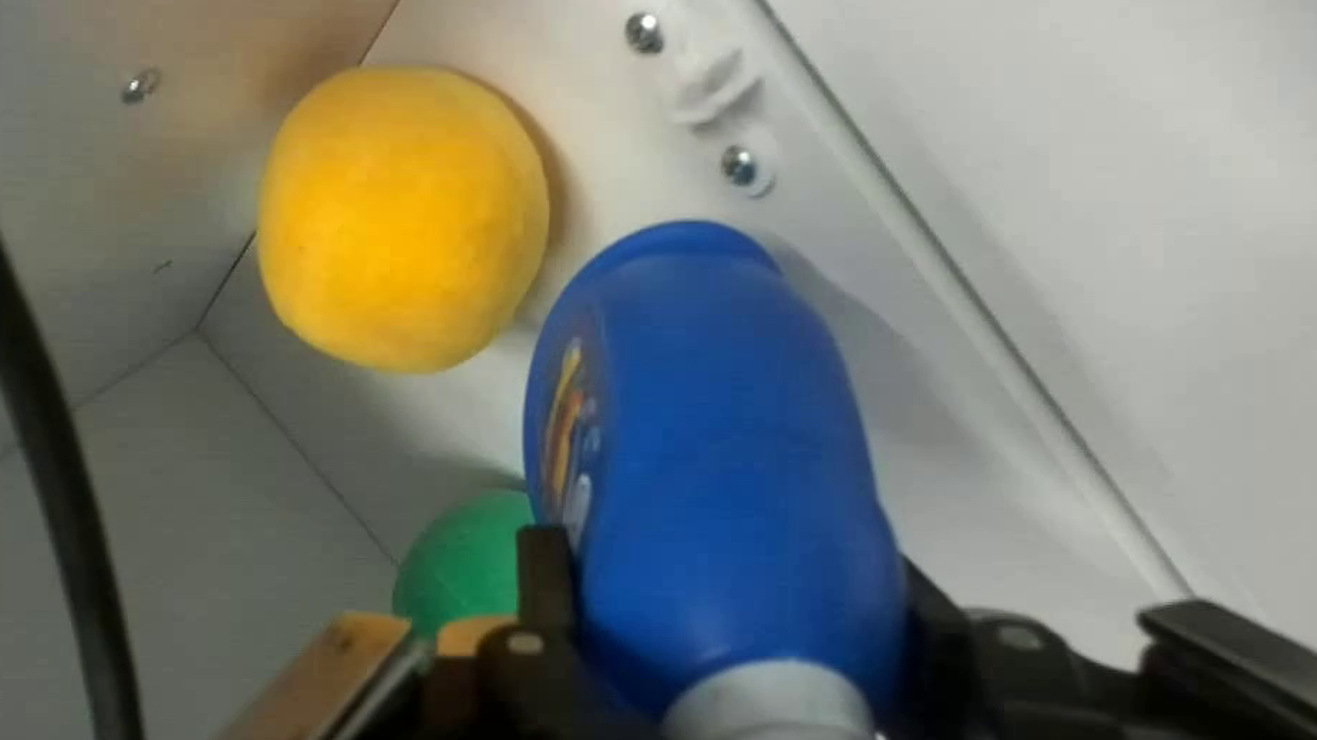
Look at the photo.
1. Nearer to camera: the blue bottle seen at (711,443), or the orange ball seen at (403,218)?
The blue bottle
2. Does the orange ball seen at (403,218) surpass 140mm in width?
No
